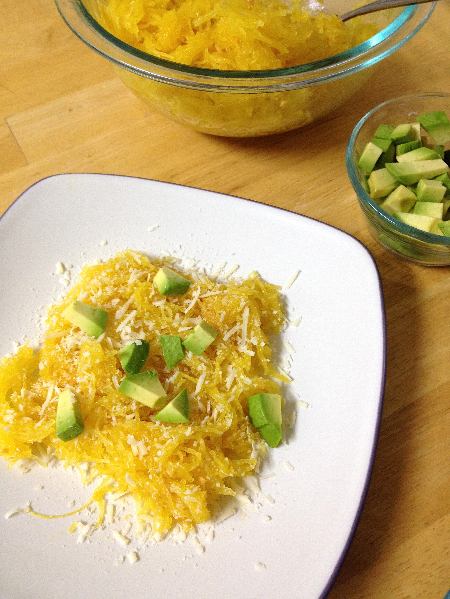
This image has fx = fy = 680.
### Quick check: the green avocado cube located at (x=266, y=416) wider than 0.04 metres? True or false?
false

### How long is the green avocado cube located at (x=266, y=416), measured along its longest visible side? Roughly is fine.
approx. 0.03 metres

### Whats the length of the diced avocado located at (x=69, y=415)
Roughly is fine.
approx. 0.03 metres

